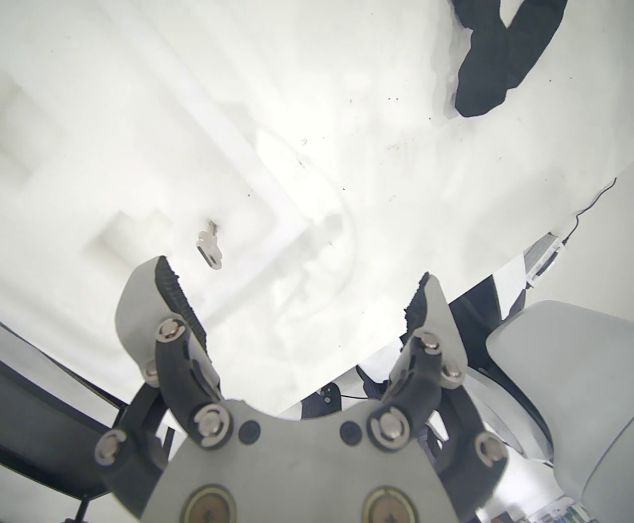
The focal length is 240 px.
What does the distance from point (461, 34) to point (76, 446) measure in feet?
3.25

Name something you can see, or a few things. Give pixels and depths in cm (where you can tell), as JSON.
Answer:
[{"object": "small silver key", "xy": [208, 245]}, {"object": "shallow white tray", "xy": [124, 148], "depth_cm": 12.7}]

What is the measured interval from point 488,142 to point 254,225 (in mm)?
229

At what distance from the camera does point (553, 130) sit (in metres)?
0.22

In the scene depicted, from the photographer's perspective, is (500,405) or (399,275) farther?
(500,405)

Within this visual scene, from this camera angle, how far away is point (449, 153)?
20.7 cm

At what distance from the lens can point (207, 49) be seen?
14.5 centimetres

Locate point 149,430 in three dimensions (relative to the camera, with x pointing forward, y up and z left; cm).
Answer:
(7.2, -5.3, 4.9)

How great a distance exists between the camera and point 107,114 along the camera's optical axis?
0.395ft

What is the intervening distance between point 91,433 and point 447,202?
84.3 centimetres

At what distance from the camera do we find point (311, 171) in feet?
0.62

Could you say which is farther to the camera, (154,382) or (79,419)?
(79,419)

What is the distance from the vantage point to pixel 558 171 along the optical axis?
0.791 ft

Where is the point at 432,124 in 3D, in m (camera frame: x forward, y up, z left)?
(0.194, 0.119, -0.109)

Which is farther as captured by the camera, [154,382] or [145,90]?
[145,90]

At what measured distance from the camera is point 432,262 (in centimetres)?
25.4

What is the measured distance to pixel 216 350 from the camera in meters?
0.24

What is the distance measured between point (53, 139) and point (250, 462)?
182 millimetres
